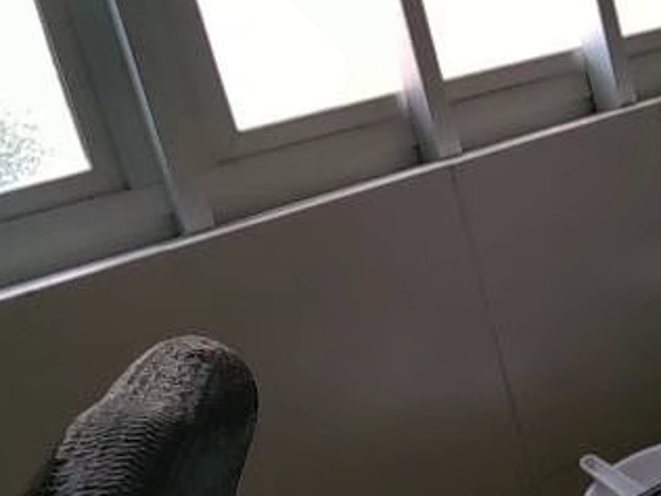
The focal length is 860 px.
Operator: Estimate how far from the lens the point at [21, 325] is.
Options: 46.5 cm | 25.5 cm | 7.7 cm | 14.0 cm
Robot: 46.5 cm
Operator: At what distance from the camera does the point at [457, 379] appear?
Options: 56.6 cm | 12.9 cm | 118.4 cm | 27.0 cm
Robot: 56.6 cm
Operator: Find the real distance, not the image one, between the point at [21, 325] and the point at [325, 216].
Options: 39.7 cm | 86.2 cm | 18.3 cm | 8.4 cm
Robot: 18.3 cm
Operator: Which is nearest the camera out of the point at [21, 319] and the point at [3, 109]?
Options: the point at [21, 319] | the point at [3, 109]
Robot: the point at [21, 319]
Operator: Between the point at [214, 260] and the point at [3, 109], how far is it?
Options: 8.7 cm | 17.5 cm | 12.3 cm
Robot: 17.5 cm
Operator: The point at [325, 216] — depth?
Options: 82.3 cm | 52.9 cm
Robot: 52.9 cm
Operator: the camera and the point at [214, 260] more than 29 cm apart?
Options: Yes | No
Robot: Yes
